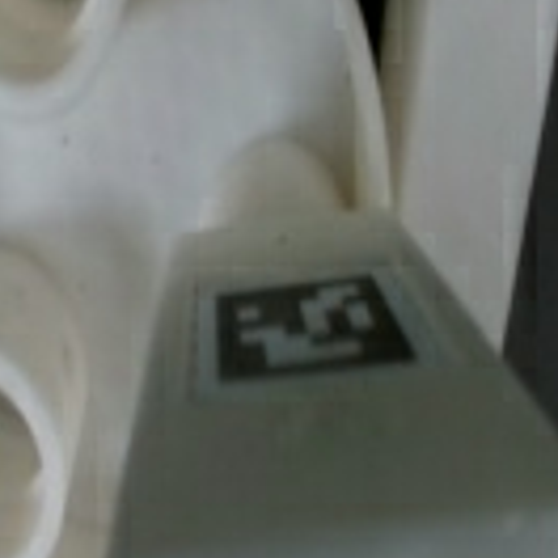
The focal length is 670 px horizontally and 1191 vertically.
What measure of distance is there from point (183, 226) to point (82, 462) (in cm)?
3.8

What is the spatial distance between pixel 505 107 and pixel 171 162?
0.06 m

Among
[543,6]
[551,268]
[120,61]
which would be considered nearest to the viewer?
[543,6]

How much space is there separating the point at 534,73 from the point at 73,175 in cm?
8.1

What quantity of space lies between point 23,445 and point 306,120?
0.07m

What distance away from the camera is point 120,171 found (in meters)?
0.13

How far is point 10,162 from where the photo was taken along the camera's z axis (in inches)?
4.93

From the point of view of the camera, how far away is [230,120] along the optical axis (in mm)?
123

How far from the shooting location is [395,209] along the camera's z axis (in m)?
0.11

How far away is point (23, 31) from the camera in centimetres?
10.7

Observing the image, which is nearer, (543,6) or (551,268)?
(543,6)

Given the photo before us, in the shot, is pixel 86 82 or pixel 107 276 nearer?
pixel 86 82

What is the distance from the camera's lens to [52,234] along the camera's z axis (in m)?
0.13

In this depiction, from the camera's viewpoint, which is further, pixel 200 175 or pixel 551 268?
pixel 551 268

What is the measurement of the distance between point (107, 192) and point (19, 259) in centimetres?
1.8

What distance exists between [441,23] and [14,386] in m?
0.08

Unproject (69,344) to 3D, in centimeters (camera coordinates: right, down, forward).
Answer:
(-4.1, 0.7, 13.1)

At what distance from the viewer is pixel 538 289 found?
148mm

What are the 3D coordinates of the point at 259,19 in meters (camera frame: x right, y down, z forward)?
(-0.003, -0.026, 0.117)

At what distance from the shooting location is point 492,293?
112mm

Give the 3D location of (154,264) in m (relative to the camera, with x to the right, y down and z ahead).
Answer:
(-0.025, -0.002, 0.131)

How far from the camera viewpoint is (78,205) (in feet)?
0.42

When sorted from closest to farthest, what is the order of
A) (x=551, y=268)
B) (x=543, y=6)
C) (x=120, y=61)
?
(x=543, y=6) → (x=120, y=61) → (x=551, y=268)
